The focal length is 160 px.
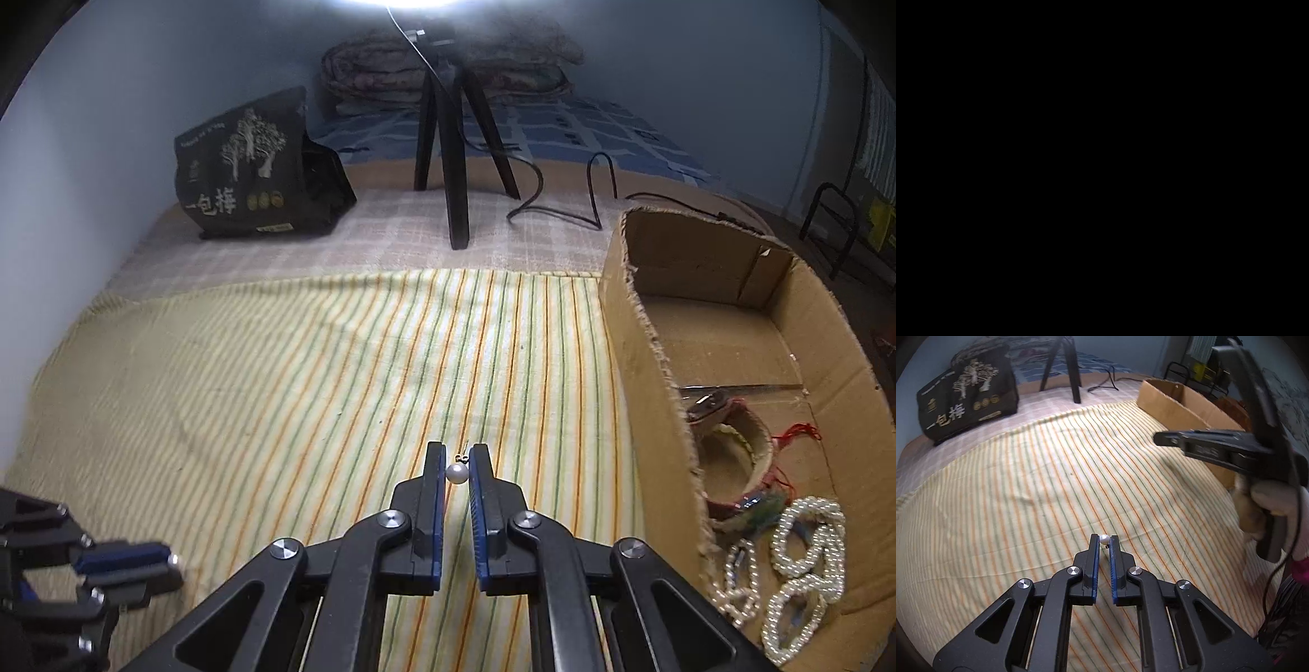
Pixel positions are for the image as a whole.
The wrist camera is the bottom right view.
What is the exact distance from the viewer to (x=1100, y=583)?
0.399 ft

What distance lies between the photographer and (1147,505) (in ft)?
0.546

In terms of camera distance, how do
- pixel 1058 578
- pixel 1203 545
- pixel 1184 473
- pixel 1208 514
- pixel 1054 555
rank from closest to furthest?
pixel 1058 578 → pixel 1054 555 → pixel 1203 545 → pixel 1208 514 → pixel 1184 473

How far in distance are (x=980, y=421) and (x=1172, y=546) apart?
375 mm

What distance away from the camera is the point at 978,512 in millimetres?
137

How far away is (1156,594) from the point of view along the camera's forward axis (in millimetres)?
60

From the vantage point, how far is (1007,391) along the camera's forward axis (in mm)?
201

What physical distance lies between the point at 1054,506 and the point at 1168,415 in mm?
240

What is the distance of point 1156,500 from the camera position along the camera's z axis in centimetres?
17.2

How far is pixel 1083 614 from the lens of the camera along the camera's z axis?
4.18 inches

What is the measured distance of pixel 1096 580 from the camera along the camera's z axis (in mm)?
77

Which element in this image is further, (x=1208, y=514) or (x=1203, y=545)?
(x=1208, y=514)

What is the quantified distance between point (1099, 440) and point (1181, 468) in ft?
0.408

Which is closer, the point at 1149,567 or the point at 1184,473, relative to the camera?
the point at 1149,567

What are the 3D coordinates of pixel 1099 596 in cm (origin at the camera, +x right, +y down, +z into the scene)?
(-0.3, 8.2, 11.6)

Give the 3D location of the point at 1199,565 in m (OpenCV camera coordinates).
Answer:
(0.104, 0.071, 0.137)

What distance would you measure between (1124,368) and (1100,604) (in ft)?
2.985
